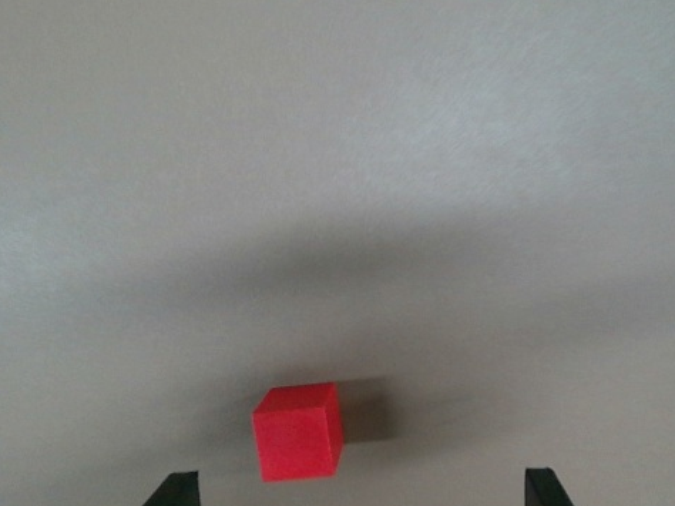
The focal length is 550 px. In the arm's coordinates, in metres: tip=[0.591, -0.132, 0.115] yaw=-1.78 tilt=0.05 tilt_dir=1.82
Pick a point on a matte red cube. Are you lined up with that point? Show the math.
Matte red cube: pixel (296, 419)
Where the gripper would land: (386, 364)
Offset right in the picture ≈ -0.039 m
Offset up in the picture ≈ -0.015 m
Picture right, in the arm's axes = (cos(yaw), sin(yaw)) = (cos(-1.78), sin(-1.78)) = (-0.208, -0.978)
Picture up, in the arm's axes = (-sin(yaw), cos(yaw)) = (0.978, -0.208)
Move = offset right × picture right + offset up × picture up = -0.039 × (-0.208, -0.978) + (-0.015) × (0.978, -0.208) = (-0.007, 0.041) m
Target = tip + move = (0.591, -0.132) + (-0.007, 0.041) = (0.584, -0.091) m
Distance to move = √((-0.007)² + 0.041²) = 0.042 m
Lined up (within 0.02 m)? 0.042 ≥ 0.02, so no
